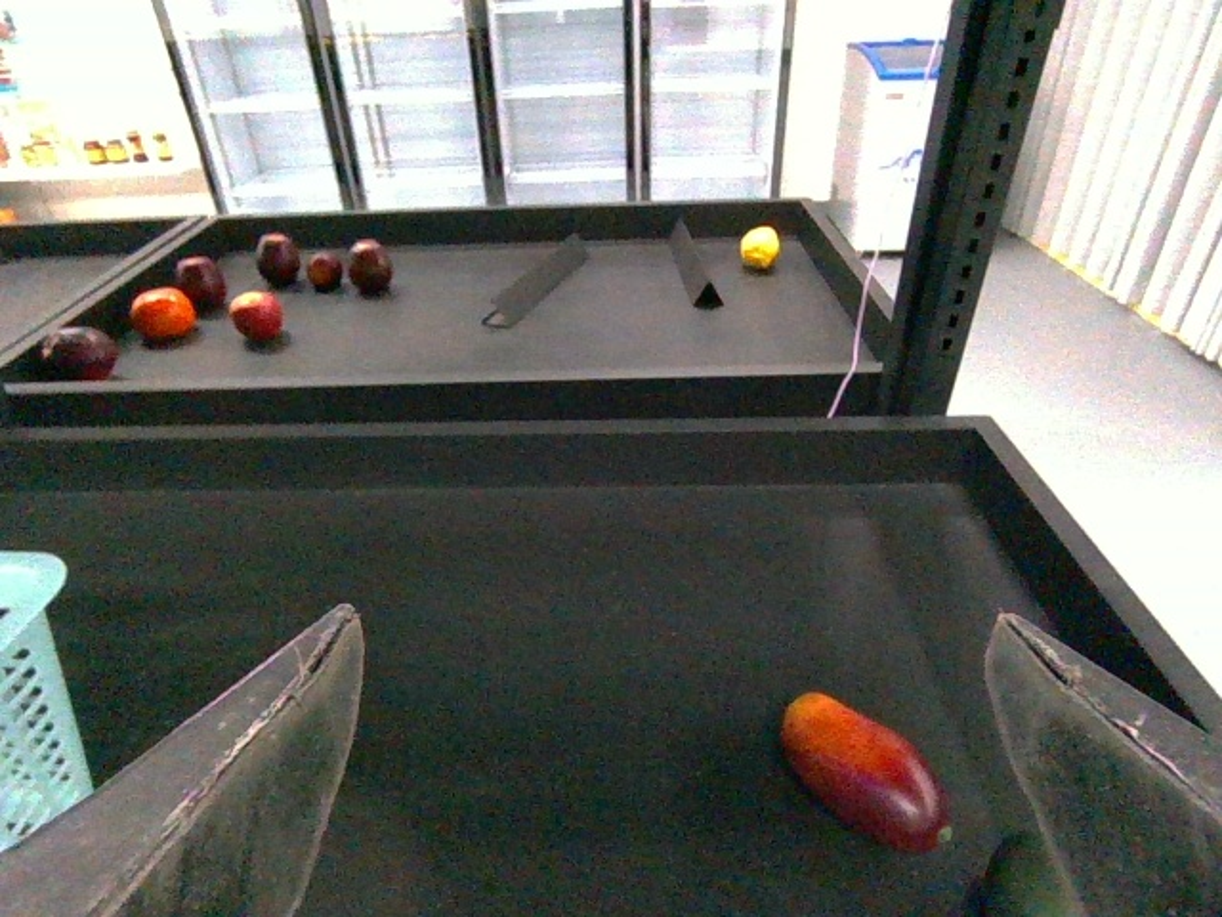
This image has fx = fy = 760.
The photo shows the elongated orange-red fruit at 860,765, relative to the small dark purple fruit at 79,354, on the right.
Measured against the apple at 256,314, the elongated orange-red fruit at 860,765 falls to the right in the image.
If the robot picked up the elongated orange-red fruit at 860,765, it would carry it to the orange fruit at 163,314 by moving it to the left in the frame.
Horizontal move in the image needed to bring the basket at 44,772 to the elongated orange-red fruit at 860,765: right.
In image terms, the vertical direction the basket at 44,772 must move to reach the small dark purple fruit at 79,354 is up.
With the basket at 44,772 as reference, camera depth of the small dark purple fruit at 79,354: farther.
